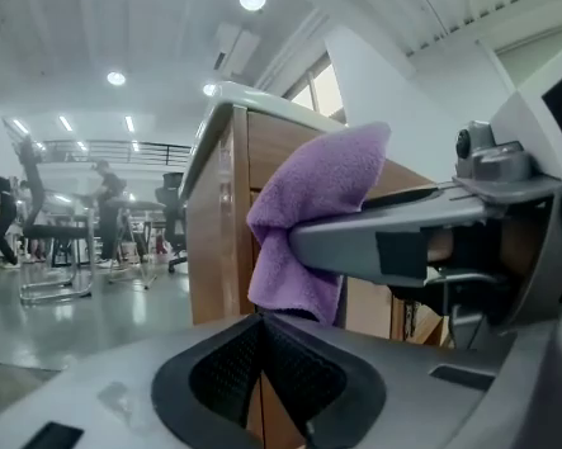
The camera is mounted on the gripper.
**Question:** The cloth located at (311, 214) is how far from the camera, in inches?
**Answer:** 4.3

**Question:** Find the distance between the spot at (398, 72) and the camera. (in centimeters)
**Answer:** 194.7

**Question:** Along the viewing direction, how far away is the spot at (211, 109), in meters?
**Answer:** 0.148

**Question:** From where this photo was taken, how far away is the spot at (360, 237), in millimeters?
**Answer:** 84

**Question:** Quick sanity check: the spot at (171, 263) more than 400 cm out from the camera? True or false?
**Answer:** False

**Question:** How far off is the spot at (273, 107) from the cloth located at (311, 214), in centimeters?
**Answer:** 11.6

